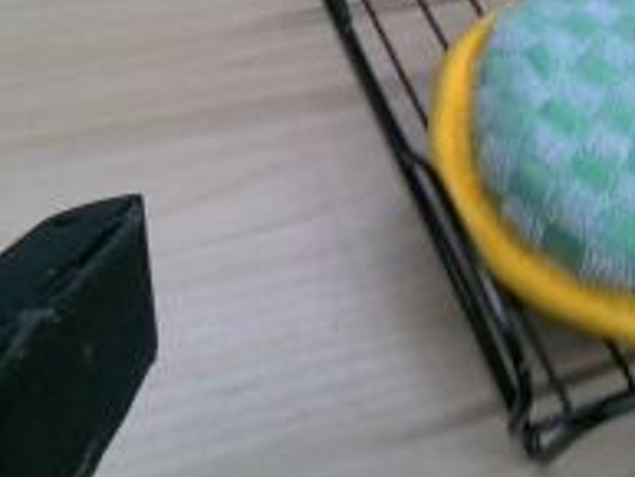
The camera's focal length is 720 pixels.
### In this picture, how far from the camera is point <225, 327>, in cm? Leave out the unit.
20.8

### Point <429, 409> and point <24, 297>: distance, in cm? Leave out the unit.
14.2

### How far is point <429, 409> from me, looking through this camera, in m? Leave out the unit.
0.196

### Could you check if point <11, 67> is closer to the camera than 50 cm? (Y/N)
Y

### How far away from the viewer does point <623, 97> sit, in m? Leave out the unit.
0.171

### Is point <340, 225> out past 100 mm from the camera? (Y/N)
Y

